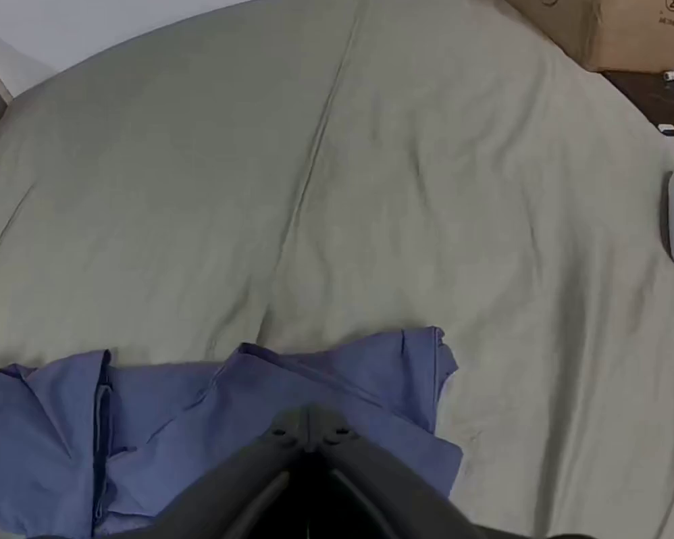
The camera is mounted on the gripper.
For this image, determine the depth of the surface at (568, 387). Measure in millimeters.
About 240 millimeters.

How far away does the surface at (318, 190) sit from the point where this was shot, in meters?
About 0.376 meters.

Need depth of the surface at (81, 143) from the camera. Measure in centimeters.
About 54.2 centimeters.

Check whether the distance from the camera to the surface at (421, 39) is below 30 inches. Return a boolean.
True

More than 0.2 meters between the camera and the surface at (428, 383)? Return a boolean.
True

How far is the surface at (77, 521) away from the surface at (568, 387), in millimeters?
About 364 millimeters.

